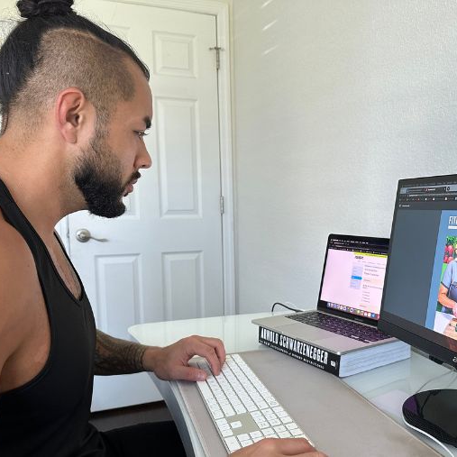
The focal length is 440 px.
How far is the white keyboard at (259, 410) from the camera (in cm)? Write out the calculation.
Edges: (193, 360), (311, 445)
True size ≈ 24.4 cm
Size in pixels = √((311 - 193)² + (445 - 360)²) = 145 px
Depth = focal length × true size / size in pixels = 440 × 24.4 / 145 = 74.0 cm
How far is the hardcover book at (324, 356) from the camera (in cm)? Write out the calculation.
Edges: (258, 340), (409, 356)
True size ≈ 32.8 cm
Size in pixels = √((409 - 258)² + (356 - 340)²) = 152 px
Depth = focal length × true size / size in pixels = 440 × 32.8 / 152 = 94.9 cm
